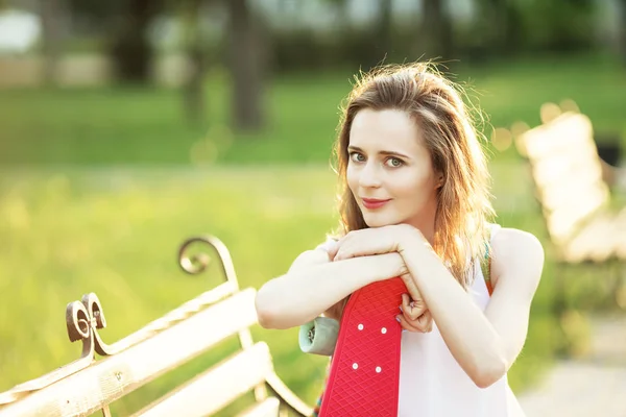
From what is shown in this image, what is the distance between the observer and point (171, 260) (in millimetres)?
8688

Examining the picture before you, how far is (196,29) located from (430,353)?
24.2 meters

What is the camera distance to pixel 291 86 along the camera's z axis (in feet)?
109

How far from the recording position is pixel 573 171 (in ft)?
24.6

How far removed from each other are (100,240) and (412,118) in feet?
24.8

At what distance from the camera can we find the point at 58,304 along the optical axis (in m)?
7.04

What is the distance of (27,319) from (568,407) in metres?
3.21

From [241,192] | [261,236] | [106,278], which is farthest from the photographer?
[241,192]

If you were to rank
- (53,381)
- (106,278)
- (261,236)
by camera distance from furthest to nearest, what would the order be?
1. (261,236)
2. (106,278)
3. (53,381)

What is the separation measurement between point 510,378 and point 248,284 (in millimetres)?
2430

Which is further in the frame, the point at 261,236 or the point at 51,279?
the point at 261,236

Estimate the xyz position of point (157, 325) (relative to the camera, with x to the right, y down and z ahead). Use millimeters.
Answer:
(-375, 282, 2629)

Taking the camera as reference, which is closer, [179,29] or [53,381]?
[53,381]

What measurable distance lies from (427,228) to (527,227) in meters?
6.70

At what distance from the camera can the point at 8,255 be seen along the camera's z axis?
28.3 feet

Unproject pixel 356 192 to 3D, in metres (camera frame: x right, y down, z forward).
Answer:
(0.10, -0.04, 2.40)

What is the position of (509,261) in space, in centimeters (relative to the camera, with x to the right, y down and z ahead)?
(45, 12, 250)

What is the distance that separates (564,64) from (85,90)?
49.6ft

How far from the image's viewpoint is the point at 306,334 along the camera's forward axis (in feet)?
8.25

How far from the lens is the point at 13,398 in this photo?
201 centimetres

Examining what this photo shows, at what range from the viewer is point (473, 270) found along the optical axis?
2512mm

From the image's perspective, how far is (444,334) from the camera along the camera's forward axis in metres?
2.26
